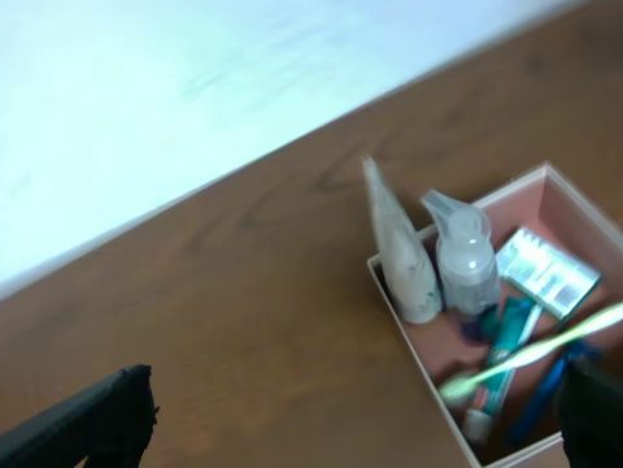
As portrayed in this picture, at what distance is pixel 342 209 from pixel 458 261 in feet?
0.79

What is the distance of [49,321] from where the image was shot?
0.61 m

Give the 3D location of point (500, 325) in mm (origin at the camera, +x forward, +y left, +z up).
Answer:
(388, -180, -87)

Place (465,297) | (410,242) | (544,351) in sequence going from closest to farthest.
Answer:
(410,242)
(465,297)
(544,351)

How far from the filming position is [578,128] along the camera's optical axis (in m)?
0.48

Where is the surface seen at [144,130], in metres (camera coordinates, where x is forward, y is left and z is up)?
(0.547, 0.209, 0.130)

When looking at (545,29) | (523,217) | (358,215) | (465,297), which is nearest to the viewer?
(465,297)

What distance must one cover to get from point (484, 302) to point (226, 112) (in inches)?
15.74

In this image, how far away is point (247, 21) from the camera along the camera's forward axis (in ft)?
1.58

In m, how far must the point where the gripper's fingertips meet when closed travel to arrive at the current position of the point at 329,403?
0.35

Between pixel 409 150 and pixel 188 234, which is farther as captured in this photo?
pixel 188 234

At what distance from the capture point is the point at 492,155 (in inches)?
19.88

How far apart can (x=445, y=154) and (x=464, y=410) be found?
0.31 m

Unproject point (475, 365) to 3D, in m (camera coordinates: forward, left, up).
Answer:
(0.390, -0.157, -0.126)

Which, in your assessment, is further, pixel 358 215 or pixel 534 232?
pixel 358 215

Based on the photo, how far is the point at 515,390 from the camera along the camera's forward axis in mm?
367

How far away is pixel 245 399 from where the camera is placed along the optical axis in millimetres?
455

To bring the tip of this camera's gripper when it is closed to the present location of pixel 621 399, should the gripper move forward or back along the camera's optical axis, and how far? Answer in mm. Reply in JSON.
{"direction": "back", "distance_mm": 26}

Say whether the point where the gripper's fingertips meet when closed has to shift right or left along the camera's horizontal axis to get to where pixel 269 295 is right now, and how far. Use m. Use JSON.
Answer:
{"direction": "left", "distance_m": 0.056}

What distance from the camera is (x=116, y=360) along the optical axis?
1.764 ft

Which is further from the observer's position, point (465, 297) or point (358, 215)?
point (358, 215)

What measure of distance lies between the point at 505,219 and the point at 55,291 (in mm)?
616

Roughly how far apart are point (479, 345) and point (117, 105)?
48.1 cm

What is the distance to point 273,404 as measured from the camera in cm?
44.1

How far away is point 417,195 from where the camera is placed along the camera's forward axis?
512 millimetres

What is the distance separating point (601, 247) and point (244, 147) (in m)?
0.46

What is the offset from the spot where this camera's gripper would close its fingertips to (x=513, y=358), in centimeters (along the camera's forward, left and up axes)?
(27.2, -17.6, -7.8)
